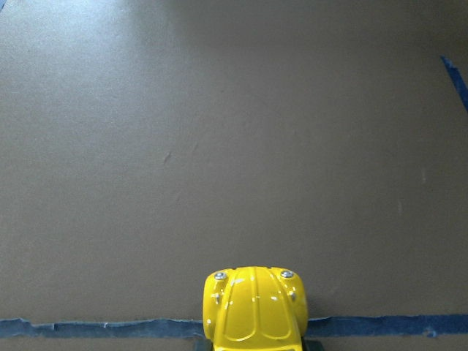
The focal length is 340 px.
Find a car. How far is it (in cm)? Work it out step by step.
Pixel: (254, 305)
Edges: (202, 308), (306, 308)
Apparent size = 306 − 202 = 104 px
Actual size ≈ 4.5 cm
Distance = focal length × actual size ÷ apparent size = 340 × 4.5 ÷ 104 = 14.7 cm
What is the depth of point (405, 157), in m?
0.239
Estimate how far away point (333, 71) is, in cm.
28.1
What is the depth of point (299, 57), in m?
0.288
